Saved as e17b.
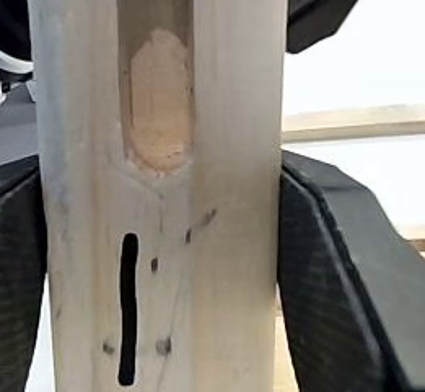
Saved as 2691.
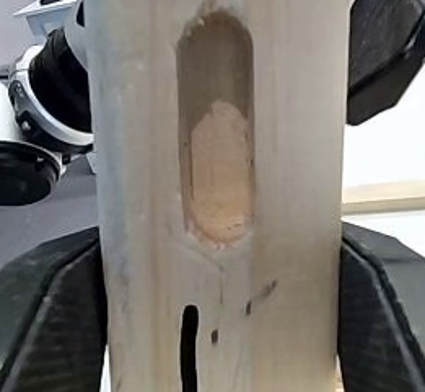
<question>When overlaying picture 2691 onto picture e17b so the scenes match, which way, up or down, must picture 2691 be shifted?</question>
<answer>Up</answer>
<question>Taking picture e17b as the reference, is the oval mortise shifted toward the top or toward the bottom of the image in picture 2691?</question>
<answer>Toward the bottom</answer>
